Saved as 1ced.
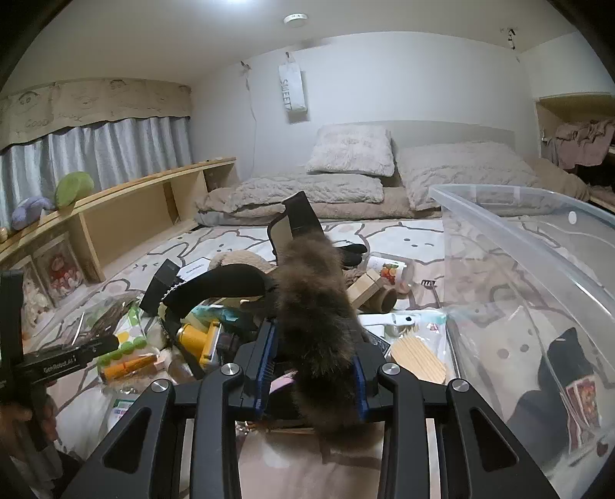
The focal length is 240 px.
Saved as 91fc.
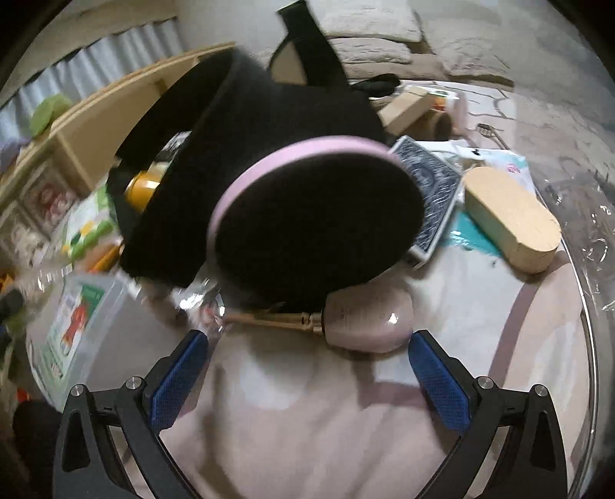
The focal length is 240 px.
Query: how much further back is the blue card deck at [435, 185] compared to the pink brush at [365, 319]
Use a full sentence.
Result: The front-to-back separation from the pink brush at [365, 319] back to the blue card deck at [435, 185] is 3.8cm.
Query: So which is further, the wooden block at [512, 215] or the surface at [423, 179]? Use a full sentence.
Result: Between the wooden block at [512, 215] and the surface at [423, 179], the object deeper in the scene is the surface at [423, 179].
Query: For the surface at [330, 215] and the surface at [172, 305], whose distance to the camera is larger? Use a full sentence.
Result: Of the surface at [330, 215] and the surface at [172, 305], the more remote from the camera is the surface at [172, 305].
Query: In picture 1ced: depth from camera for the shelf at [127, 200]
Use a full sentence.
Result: Measured from the camera, the shelf at [127, 200] is 84.6cm away.
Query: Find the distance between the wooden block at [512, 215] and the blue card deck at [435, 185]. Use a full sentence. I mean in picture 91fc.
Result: From the wooden block at [512, 215] to the blue card deck at [435, 185] it is 6.0cm.
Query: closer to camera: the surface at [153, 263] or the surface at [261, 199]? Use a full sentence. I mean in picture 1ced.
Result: For the surface at [153, 263] versus the surface at [261, 199], closer to the camera is the surface at [153, 263].
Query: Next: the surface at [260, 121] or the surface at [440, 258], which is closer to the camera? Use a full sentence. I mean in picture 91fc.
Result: When the surface at [260, 121] and the surface at [440, 258] are compared by distance to the camera, the closer is the surface at [260, 121].
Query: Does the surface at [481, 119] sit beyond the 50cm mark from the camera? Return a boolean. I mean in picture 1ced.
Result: true
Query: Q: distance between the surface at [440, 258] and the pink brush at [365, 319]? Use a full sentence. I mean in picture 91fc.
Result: As the crow flies, the surface at [440, 258] to the pink brush at [365, 319] is 6.7cm.
